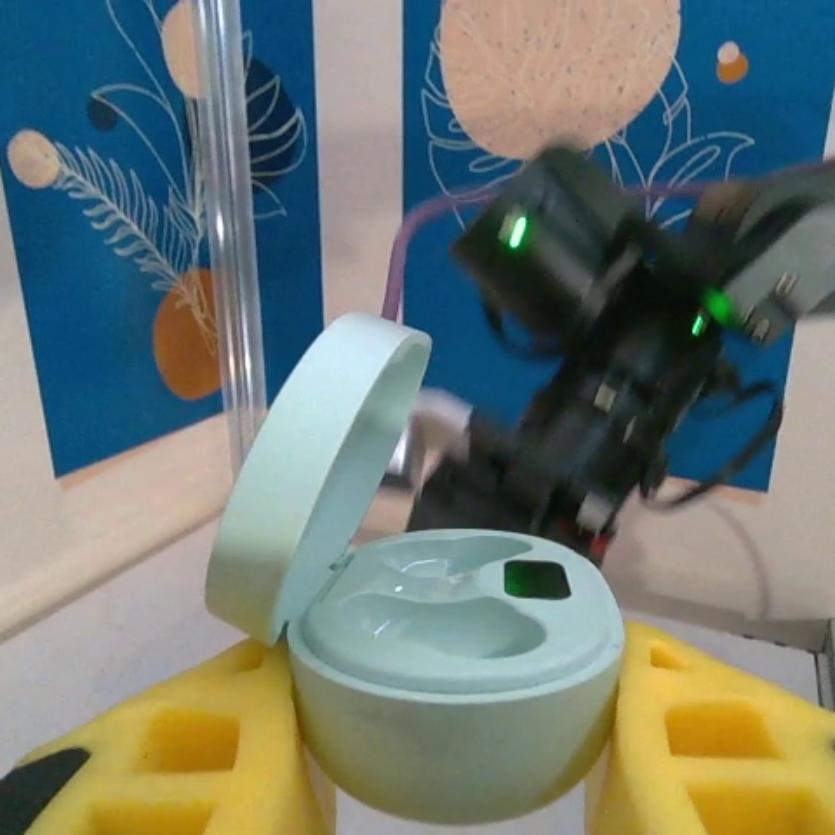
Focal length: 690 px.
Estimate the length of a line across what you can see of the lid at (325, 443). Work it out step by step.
Real size ~ 3.9 cm
Opposite edges: (239, 626), (383, 321)
Size in pixels = sqrt((383 - 239)**2 + (626 - 321)**2) = 337 px
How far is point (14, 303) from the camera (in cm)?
62.9
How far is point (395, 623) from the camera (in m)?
0.072
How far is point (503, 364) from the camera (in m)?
0.771
